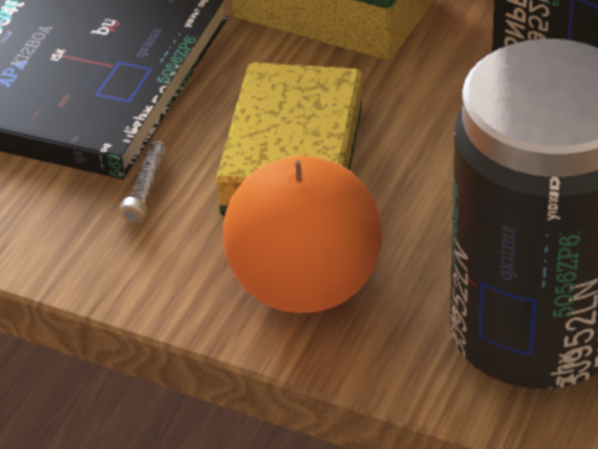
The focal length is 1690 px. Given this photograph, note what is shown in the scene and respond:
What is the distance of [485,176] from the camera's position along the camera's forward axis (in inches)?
24.66

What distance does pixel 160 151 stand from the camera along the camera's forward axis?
31.58 inches

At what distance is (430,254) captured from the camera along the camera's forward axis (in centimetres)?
75.8

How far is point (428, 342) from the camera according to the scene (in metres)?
0.720

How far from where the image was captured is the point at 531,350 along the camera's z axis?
2.219 feet

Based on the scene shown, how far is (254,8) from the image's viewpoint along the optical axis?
0.875 meters

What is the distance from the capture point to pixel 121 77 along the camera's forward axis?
2.737 feet

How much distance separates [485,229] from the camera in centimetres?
64.4

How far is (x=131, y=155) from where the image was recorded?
2.654 ft
